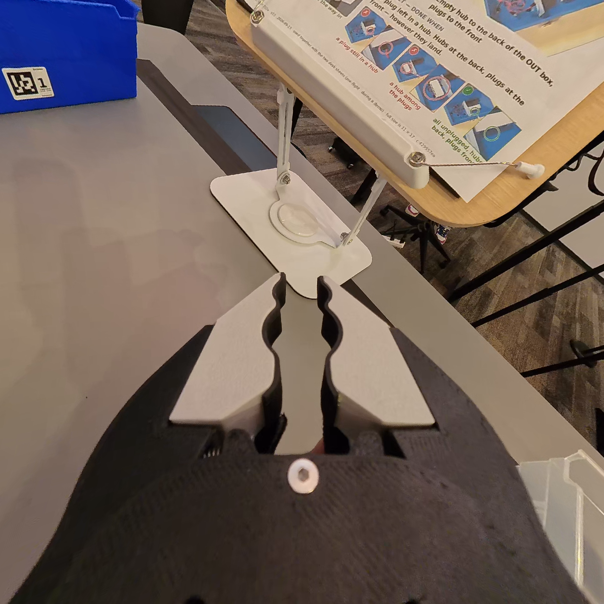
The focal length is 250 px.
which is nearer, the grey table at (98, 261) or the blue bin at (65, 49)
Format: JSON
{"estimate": "grey table"}

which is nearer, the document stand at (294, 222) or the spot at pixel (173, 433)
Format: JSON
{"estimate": "spot at pixel (173, 433)"}

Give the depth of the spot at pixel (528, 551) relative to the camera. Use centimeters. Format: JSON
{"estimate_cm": 4.4}

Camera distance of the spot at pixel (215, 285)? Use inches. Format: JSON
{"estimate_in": 10.9}

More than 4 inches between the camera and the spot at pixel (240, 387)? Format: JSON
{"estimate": false}

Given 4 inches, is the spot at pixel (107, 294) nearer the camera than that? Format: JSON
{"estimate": false}

